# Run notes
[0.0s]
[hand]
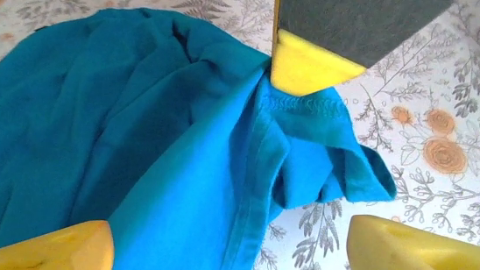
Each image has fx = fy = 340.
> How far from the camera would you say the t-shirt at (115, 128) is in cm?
roughly 32.0 centimetres
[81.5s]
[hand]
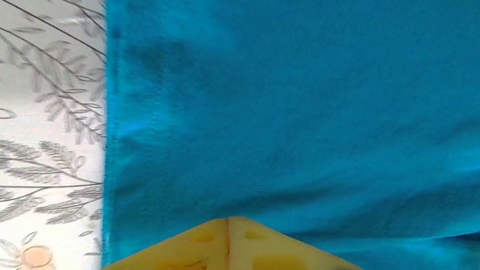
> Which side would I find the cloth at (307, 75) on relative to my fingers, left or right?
right
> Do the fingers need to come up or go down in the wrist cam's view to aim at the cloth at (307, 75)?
up
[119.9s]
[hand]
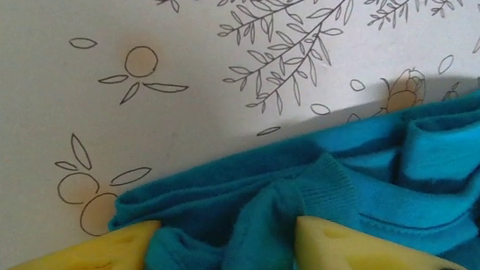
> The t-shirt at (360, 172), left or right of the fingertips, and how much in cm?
4.2 centimetres right
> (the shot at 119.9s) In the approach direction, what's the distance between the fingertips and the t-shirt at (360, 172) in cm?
roughly 1.9 centimetres
